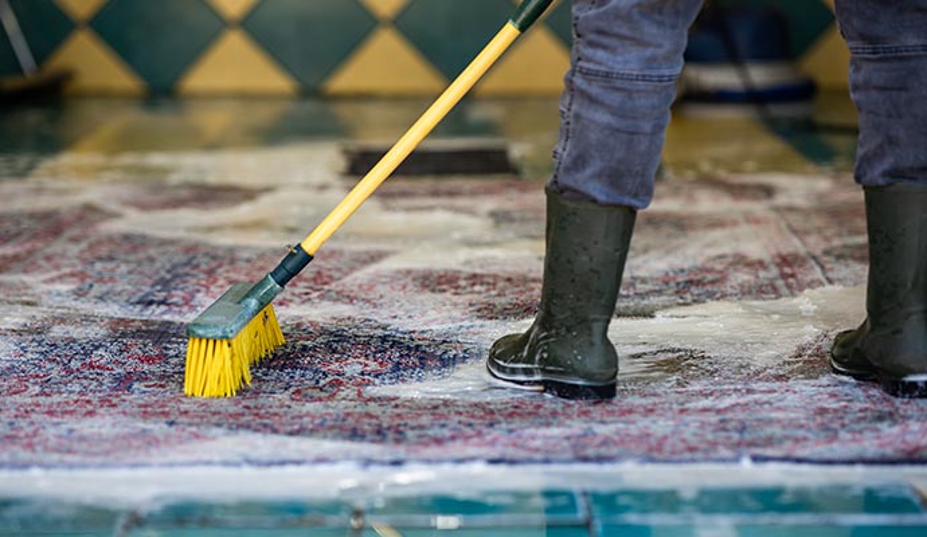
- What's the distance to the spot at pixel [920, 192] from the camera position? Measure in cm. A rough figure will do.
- I'd estimate 309cm.
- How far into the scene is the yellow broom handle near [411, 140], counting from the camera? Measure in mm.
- It's roughly 3276mm from the lens.
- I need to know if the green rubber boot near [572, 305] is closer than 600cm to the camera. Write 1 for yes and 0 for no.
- 1
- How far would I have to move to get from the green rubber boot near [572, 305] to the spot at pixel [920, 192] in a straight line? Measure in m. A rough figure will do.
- About 0.60m, straight-line.
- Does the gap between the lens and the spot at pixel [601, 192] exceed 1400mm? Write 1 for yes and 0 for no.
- 1
